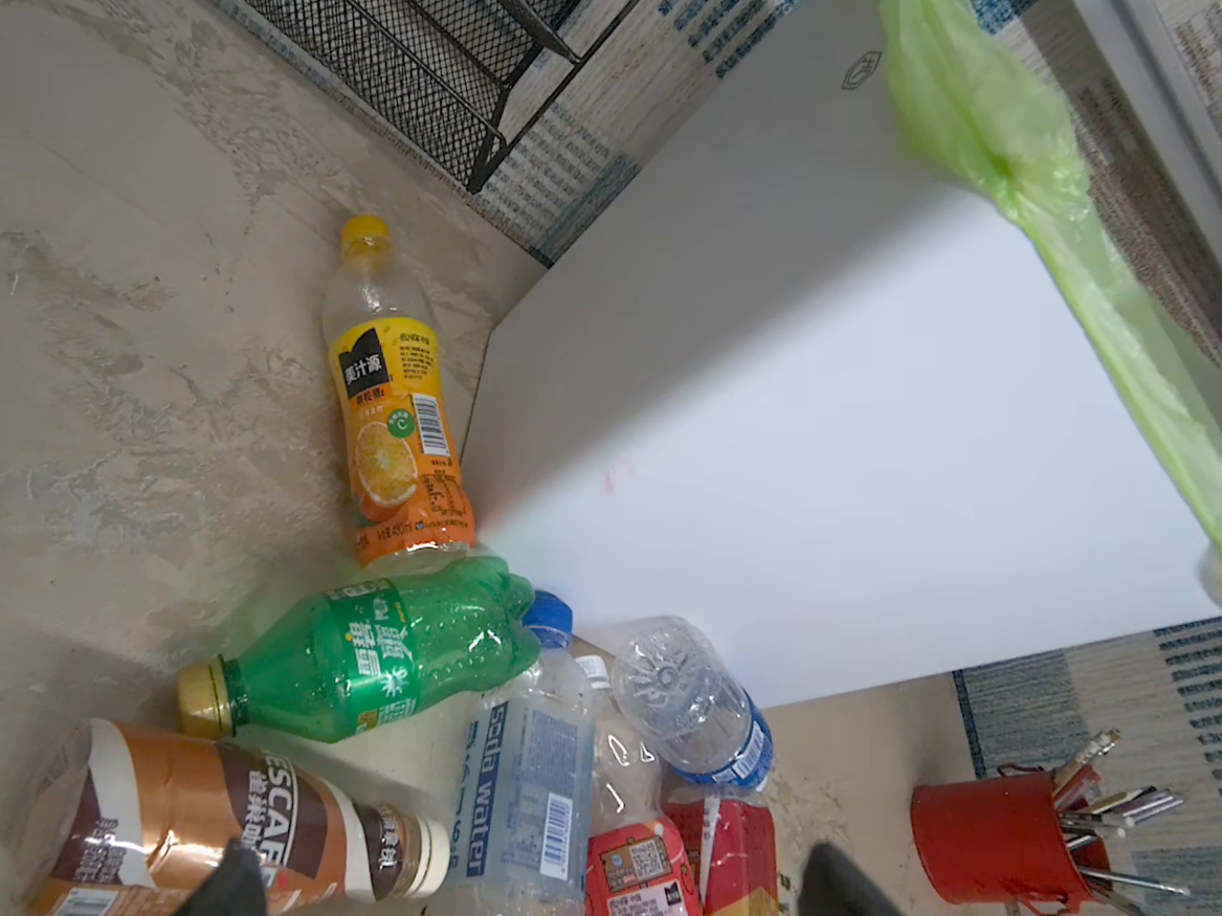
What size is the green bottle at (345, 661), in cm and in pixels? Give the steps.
Physical size ≈ 15.4 cm
Endpoints: (181, 716), (532, 599)
Size in the image = √((532 − 181)² + (716 − 599)²) = 370 px
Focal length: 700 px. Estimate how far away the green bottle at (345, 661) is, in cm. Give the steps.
Distance = focal length × physical size ÷ size in the image = 700 × 15.4 ÷ 370 = 29.1 cm
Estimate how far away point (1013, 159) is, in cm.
19.2
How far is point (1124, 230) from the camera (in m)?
0.551
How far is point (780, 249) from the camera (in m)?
0.262
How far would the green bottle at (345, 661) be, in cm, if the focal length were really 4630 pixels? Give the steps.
Distance = focal length × physical size ÷ size in the image = 4630 × 15.4 ÷ 370 = 192.7 cm
